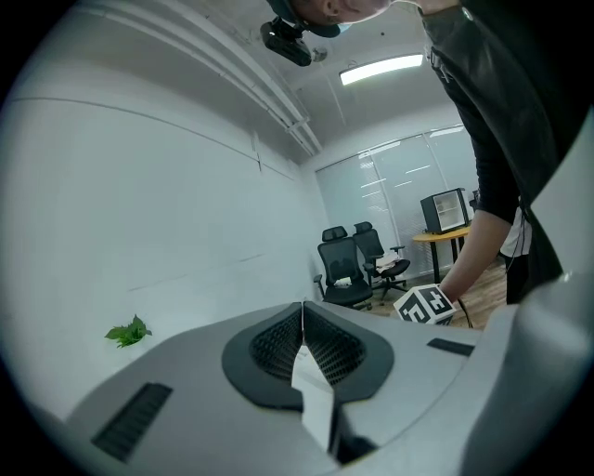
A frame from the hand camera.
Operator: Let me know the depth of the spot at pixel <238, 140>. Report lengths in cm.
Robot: about 130.1 centimeters
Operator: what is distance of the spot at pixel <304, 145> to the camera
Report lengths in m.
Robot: about 2.299 meters
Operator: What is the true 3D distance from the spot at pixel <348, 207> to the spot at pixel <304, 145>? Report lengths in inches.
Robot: about 55.7 inches
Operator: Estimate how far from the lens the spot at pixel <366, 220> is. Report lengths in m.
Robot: about 2.429 meters
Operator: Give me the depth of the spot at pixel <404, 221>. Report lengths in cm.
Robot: about 211.9 centimeters
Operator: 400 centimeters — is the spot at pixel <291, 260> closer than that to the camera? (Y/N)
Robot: Y
